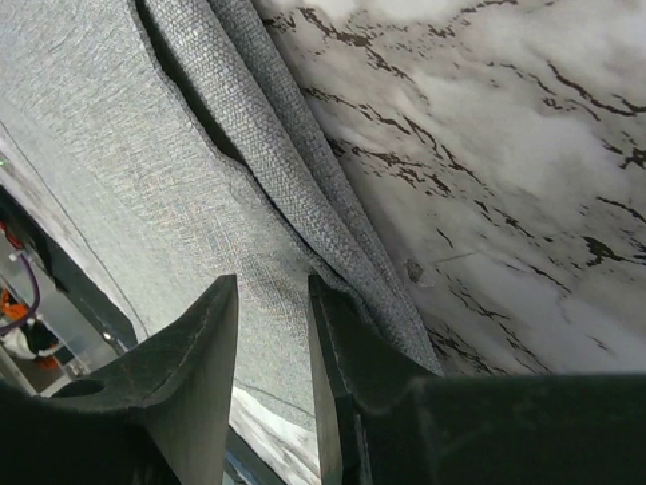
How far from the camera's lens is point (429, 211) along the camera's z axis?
0.350ft

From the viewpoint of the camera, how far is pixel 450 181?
0.323 feet

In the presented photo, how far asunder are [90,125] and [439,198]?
0.151 metres

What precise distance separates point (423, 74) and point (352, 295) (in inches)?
2.33

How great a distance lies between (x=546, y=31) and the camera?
7.1cm

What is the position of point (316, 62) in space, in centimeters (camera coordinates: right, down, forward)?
(-0.1, -3.6, 10.2)

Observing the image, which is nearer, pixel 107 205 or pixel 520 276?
pixel 520 276

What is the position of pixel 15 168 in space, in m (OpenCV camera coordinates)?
(-0.213, -0.051, 0.349)

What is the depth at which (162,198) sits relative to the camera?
0.188 m

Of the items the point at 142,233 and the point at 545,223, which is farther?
the point at 142,233

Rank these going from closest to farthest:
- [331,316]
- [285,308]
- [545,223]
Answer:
[545,223]
[331,316]
[285,308]

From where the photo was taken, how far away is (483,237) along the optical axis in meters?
0.102

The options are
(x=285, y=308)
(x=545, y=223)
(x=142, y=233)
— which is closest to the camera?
(x=545, y=223)

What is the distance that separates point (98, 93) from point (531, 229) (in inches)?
5.77

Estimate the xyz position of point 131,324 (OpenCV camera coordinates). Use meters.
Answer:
(-0.146, 0.063, 0.396)

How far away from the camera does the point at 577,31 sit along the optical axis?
0.068 meters

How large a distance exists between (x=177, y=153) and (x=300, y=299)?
58mm

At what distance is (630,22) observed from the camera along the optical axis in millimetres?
64

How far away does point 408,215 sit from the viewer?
11.1 centimetres

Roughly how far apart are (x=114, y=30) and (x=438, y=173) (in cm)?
9.7

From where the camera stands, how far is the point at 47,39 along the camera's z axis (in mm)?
176

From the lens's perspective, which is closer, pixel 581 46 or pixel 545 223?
pixel 581 46

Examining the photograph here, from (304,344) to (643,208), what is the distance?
0.123m
